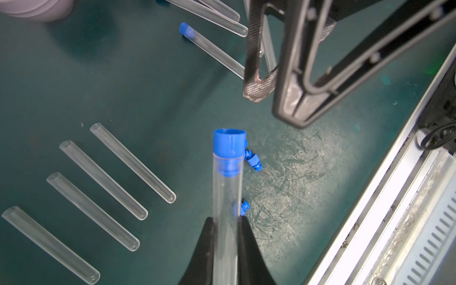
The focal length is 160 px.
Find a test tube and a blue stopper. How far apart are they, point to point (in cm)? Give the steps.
Test tube: pixel (49, 242), depth ≈ 21.2 cm
Blue stopper: pixel (186, 30), depth ≈ 23.6 cm
Difference in the image plane ≈ 33.1 cm
Depth difference = 23.6 - 21.2 = 2.4 cm
Distance = √(difference in the image plane² + depth difference²) = √(33.1² + 2.4²) = 33.2 cm
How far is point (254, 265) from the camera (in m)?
0.06
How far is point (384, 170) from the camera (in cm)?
23.1
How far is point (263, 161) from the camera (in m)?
0.23
